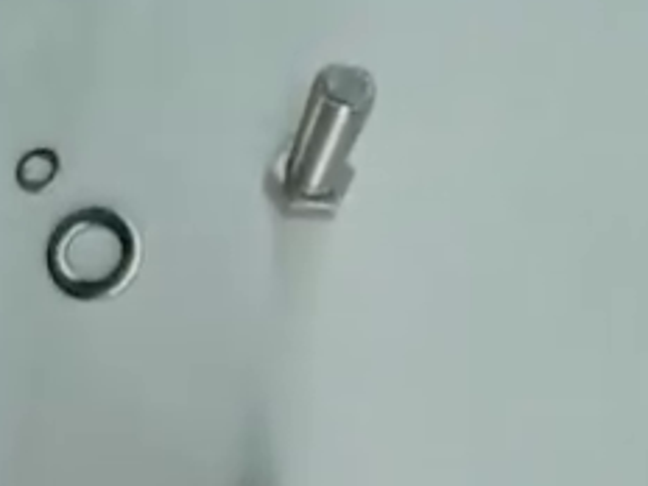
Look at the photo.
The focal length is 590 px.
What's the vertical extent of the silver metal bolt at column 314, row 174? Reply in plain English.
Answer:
The silver metal bolt at column 314, row 174 stands 66 millimetres high.
